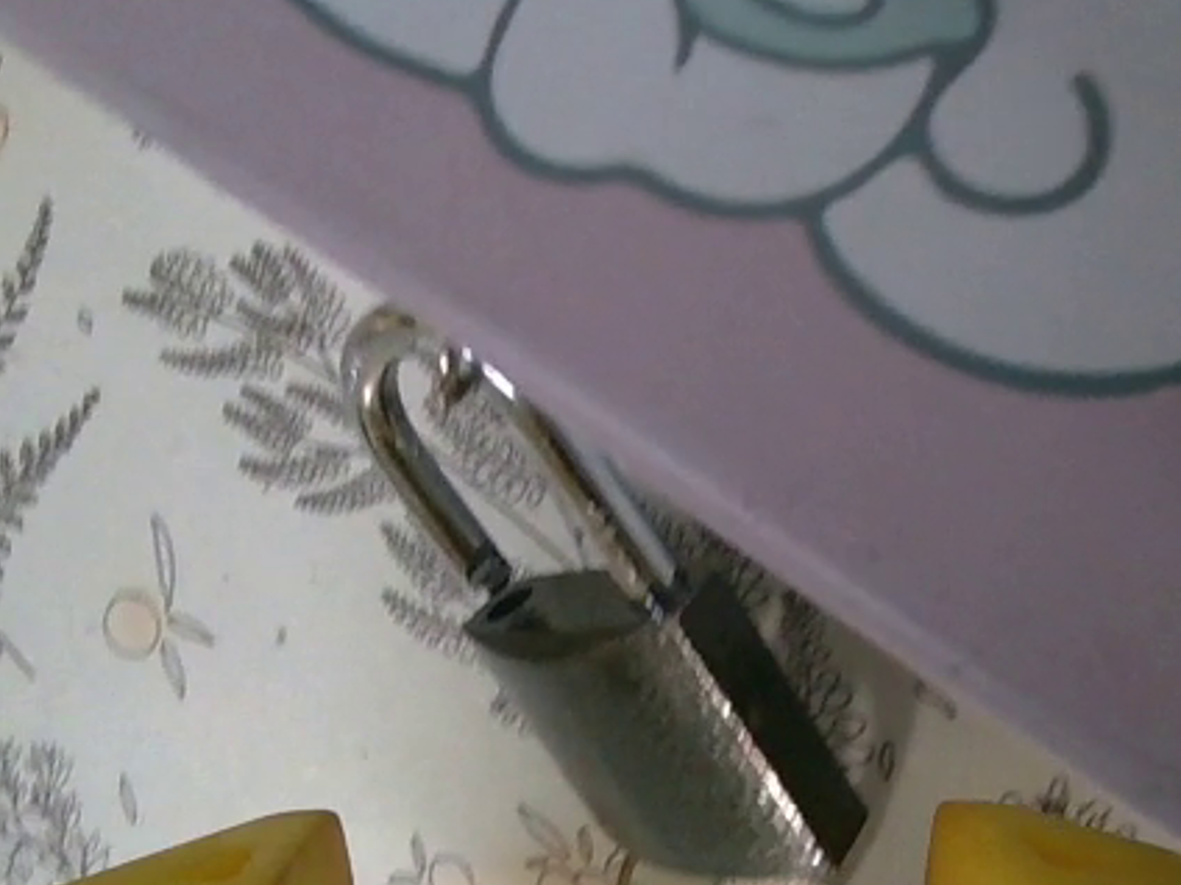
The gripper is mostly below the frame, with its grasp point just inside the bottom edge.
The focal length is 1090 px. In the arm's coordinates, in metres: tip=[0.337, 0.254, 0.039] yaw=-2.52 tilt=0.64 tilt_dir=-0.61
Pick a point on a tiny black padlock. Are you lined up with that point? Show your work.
Tiny black padlock: pixel (661, 727)
Going straight down, the gripper lands at: (661, 842)
Error right in the image: about 0.002 m
Error up in the image: about 0.011 m
Image right, in the arm's axes = (cos(yaw), sin(yaw)) = (cos(-2.52), sin(-2.52)) = (-0.813, -0.582)
Image up, in the arm's axes = (-sin(yaw), cos(yaw)) = (0.582, -0.813)
Move = error right * image right + error up * image up = 0.002 * (-0.813, -0.582) + 0.011 * (0.582, -0.813) = (0.005, -0.010) m
Goal = tip + move = (0.337, 0.254) + (0.005, -0.010) = (0.342, 0.244) m
Distance to move = sqrt(0.005^2 + (-0.010)^2) = 0.011 m
Lined up (within 0.02 m)? 0.011 < 0.02, so yes
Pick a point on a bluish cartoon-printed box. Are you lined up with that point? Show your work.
Bluish cartoon-printed box: pixel (1037, 115)
Going straight down, the gripper lands at: (661, 842)
Error right in the image: about 0.030 m
Error up in the image: about 0.041 m
Image right, in the arm's axes = (cos(yaw), sin(yaw)) = (cos(-2.52), sin(-2.52)) = (-0.813, -0.582)
Image up, in the arm's axes = (-sin(yaw), cos(yaw)) = (0.582, -0.813)
Move = error right * image right + error up * image up = 0.030 * (-0.813, -0.582) + 0.041 * (0.582, -0.813) = (-0.001, -0.051) m
Goal = tip + move = (0.337, 0.254) + (-0.001, -0.051) = (0.336, 0.203) m
Distance to move = sqrt((-0.001)^2 + (-0.051)^2) = 0.051 m
Lined up (within 0.02 m)? 0.051 >= 0.02, so no
